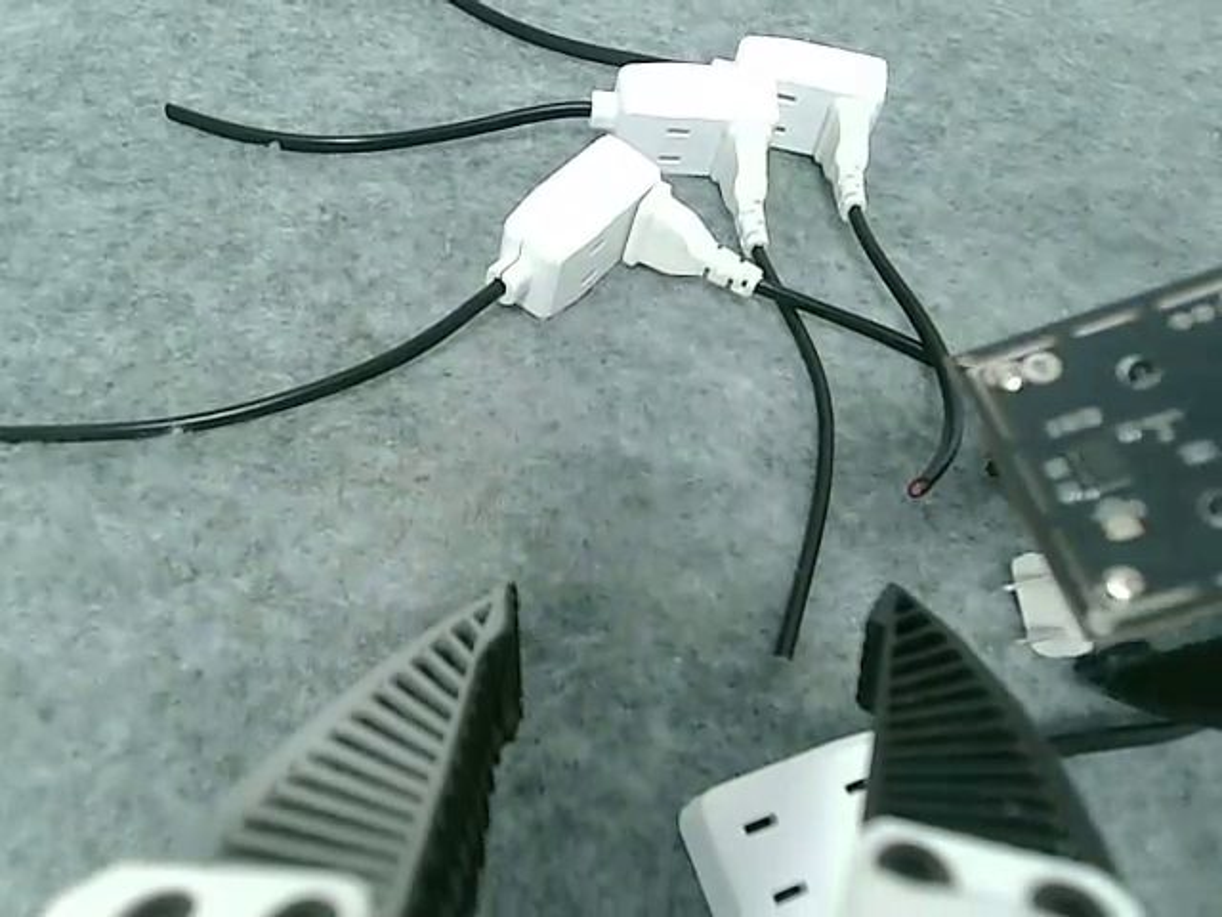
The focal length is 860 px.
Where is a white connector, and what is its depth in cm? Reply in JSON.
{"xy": [566, 234], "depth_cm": 22.0}
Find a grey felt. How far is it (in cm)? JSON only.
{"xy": [608, 457], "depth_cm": 21.6}
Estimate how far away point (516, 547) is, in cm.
19.9
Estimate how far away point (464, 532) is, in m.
0.199
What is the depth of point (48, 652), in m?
0.171
